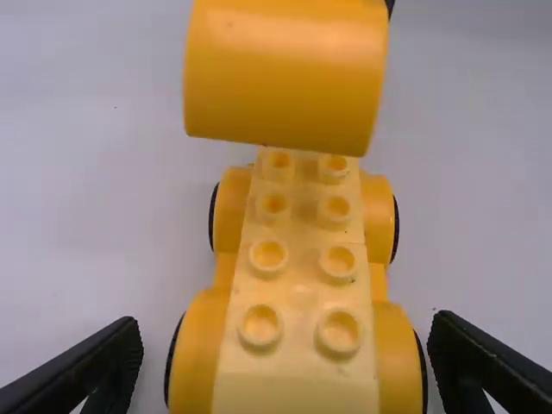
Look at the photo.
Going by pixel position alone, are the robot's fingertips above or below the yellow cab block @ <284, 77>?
below

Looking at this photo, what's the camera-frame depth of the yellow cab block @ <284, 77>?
5.8cm

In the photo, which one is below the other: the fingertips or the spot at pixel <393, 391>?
the spot at pixel <393, 391>

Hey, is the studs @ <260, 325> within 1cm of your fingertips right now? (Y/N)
N

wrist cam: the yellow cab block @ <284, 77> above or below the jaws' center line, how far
up: 6.8cm

